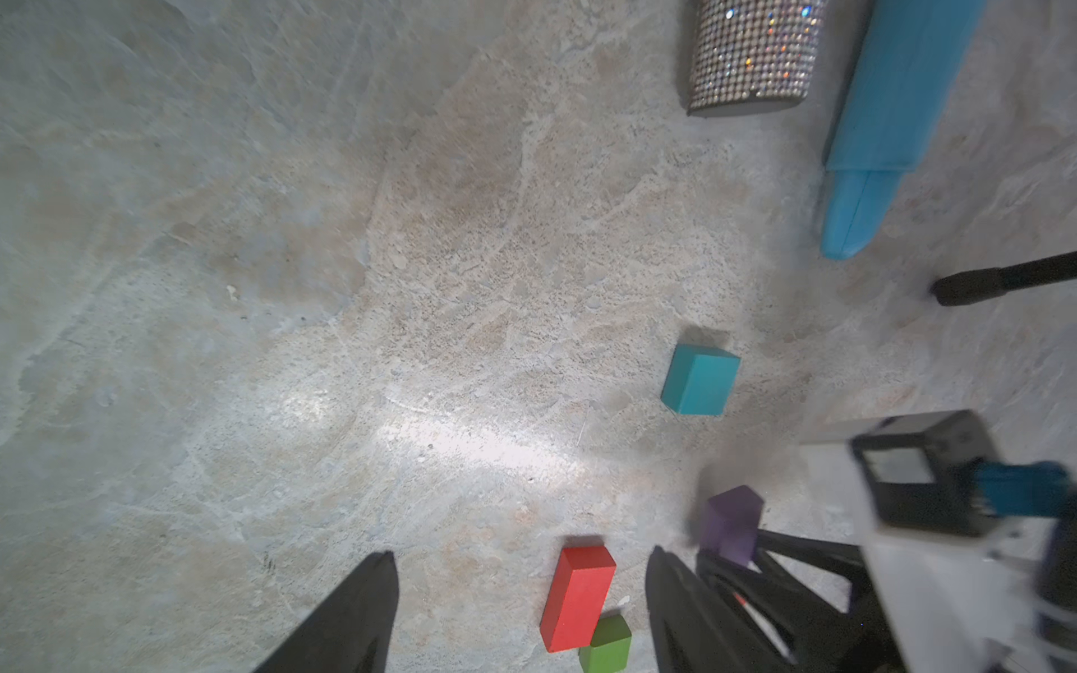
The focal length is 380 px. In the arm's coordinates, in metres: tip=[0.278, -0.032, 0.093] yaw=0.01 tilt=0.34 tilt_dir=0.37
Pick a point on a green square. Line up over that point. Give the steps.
Green square: pixel (611, 629)
Going straight down, the gripper lands at: (467, 410)
Error right in the image ≈ 0.082 m
Error up in the image ≈ -0.157 m
Image right, in the arm's axes = (cos(yaw), sin(yaw)) = (cos(0.01), sin(0.01)) = (1.000, 0.010)
Image up, in the arm's axes = (-sin(yaw), cos(yaw)) = (-0.010, 1.000)
Move = error right · image right + error up · image up = 0.082 · (1.000, 0.010) + (-0.157) · (-0.010, 1.000) = (0.084, -0.156) m
Goal = tip + move = (0.278, -0.032) + (0.084, -0.156) = (0.362, -0.188) m
Distance to move = √(0.084² + (-0.156)²) = 0.177 m
Lined up already (within 0.02 m)? 0.177 ≥ 0.02, so no
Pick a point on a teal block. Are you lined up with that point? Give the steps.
Teal block: pixel (704, 368)
Going straight down, the gripper lands at: (467, 410)
Error right in the image ≈ 0.112 m
Error up in the image ≈ 0.012 m
Image right, in the arm's axes = (cos(yaw), sin(yaw)) = (cos(0.01), sin(0.01)) = (1.000, 0.010)
Image up, in the arm's axes = (-sin(yaw), cos(yaw)) = (-0.010, 1.000)
Move = error right · image right + error up · image up = 0.112 · (1.000, 0.010) + 0.012 · (-0.010, 1.000) = (0.112, 0.013) m
Goal = tip + move = (0.278, -0.032) + (0.112, 0.013) = (0.390, -0.019) m
Distance to move = √(0.112² + 0.013²) = 0.113 m
Lined up (within 0.02 m)? 0.113 ≥ 0.02, so no
